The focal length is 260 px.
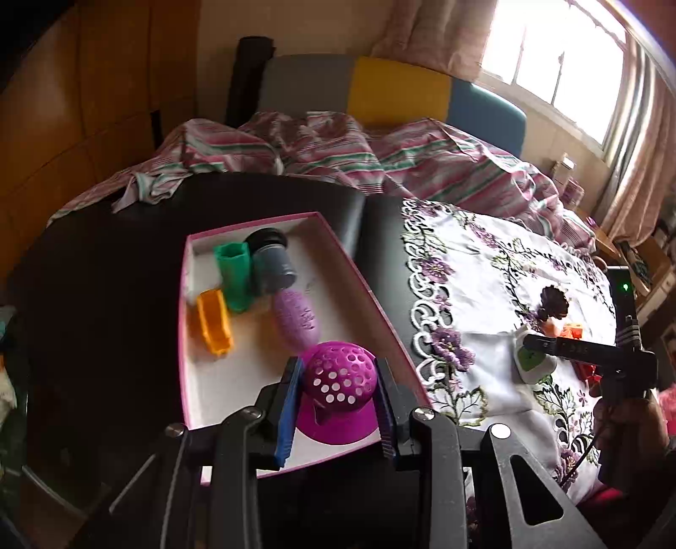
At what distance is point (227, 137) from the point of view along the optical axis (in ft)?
1.88

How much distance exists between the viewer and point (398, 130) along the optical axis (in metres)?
0.70

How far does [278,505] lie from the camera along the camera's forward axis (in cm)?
15.3

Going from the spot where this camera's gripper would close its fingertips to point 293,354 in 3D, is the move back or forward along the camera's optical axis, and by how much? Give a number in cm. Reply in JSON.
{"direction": "forward", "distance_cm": 11.0}

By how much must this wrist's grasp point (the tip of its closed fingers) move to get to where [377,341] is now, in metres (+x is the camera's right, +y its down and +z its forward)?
(0.042, 0.011, 0.125)

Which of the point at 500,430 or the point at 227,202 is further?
the point at 227,202

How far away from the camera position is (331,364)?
3.99 inches

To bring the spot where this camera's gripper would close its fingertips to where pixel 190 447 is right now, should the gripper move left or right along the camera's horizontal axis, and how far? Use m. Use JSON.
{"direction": "left", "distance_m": 0.043}

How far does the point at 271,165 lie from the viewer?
1.826 feet

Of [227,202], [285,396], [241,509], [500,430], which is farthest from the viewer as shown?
[227,202]

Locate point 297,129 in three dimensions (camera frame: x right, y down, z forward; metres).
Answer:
(-0.123, -0.535, 0.705)

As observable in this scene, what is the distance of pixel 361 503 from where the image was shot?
6.31 inches

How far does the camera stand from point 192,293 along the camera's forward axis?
274 millimetres

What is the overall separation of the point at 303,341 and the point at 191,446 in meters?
0.16

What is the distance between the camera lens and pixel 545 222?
51.5 cm

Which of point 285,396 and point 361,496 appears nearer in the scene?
point 285,396

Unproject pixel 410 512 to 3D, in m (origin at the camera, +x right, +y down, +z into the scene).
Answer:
(0.063, 0.182, 0.154)

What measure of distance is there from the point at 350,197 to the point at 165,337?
40.4 centimetres

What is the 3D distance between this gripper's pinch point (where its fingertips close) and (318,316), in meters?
0.14

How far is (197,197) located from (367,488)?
54.1 cm

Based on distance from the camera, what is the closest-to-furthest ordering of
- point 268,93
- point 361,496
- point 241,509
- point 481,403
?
point 241,509 → point 361,496 → point 481,403 → point 268,93

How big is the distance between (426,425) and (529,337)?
0.879 feet

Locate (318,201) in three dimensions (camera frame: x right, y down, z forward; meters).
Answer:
(-0.031, -0.173, 0.457)

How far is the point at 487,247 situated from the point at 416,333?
294mm

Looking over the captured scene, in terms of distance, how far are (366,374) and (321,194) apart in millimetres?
446

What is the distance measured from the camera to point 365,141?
0.66 metres
